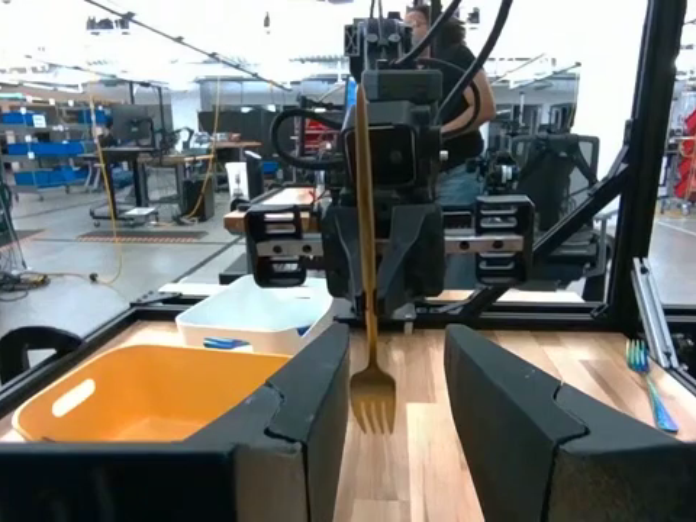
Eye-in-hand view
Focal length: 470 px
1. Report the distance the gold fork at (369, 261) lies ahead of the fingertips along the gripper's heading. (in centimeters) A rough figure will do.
12 centimeters
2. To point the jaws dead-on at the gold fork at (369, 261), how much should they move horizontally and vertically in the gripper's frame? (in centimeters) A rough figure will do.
left by 1 centimeter, down by 2 centimeters
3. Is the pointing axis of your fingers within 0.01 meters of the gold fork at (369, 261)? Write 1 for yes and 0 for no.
0
